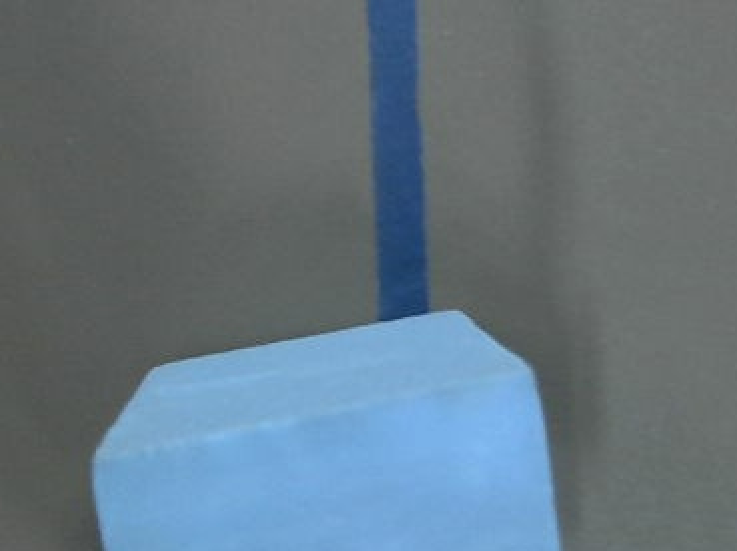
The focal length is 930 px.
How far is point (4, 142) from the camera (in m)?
0.177
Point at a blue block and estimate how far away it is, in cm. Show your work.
Location: (336, 484)
Edges: (101, 527), (549, 470)
Span in the image = √((549 − 101)² + (527 − 470)²) = 452 px
Actual span ≈ 5.9 cm
Distance from the camera = focal length × actual span / span in the image = 930 × 5.9 / 452 = 12.1 cm
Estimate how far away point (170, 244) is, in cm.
17.9
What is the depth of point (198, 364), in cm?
16.2
